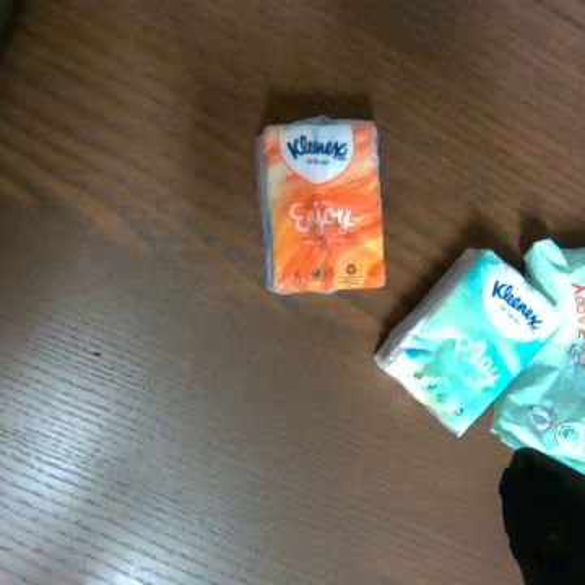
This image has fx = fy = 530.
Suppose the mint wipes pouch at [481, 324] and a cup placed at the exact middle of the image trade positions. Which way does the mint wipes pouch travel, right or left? left
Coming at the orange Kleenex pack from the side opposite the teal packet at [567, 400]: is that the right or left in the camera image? left
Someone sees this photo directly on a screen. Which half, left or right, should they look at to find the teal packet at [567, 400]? right
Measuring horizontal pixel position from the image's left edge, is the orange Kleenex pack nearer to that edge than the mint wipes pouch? yes
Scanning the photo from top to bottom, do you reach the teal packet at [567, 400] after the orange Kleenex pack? yes
